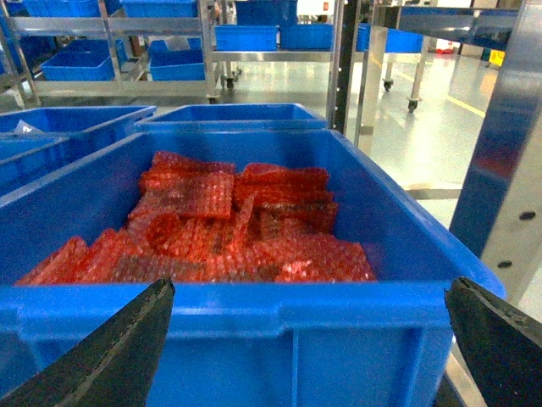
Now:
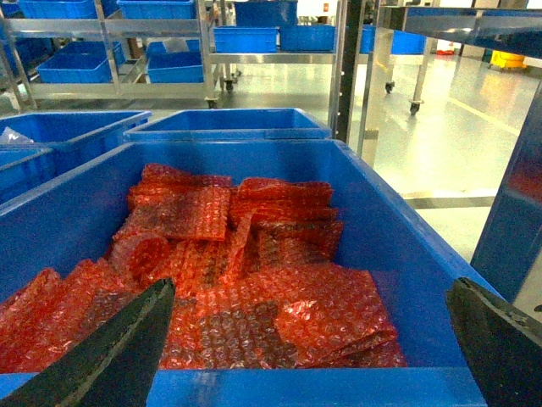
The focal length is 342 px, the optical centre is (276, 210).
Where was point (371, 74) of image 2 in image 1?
[366, 71]
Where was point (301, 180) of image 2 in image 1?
[300, 166]
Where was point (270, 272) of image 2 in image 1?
[272, 241]
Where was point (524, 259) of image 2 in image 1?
[487, 222]
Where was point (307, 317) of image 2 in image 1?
[304, 274]
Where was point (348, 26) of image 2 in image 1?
[345, 25]
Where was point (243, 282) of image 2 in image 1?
[248, 249]
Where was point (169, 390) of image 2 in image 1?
[198, 294]
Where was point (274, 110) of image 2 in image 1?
[274, 105]
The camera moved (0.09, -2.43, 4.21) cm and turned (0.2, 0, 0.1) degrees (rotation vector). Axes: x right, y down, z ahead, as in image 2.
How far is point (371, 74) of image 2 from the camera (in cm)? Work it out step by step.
In image 1: (366, 71)
Lens distortion: small
Corrected for the turn = (366, 71) rotated by (-0.2, 0, -0.1) degrees = (366, 72)
Disparity in x = 366 - 371 = -5 px, too small to triangulate
Depth ≈ 77.4 cm
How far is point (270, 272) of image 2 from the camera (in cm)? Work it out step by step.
In image 1: (272, 241)
Lens distortion: small
Corrected for the turn = (272, 241) rotated by (-0.2, 0, -0.1) degrees = (272, 242)
Disparity in y = 242 - 272 = -30 px
Pixels from centre = 242 - 210 = 32 px
Depth = (focal length · move down - pixels from centre · move ahead) / disparity = (342 · (-2.43) - 32 · 4.21) / (-30) = (-831.06 - 134.72) / (-30) = -965.78 / (-30) = 32.2 cm
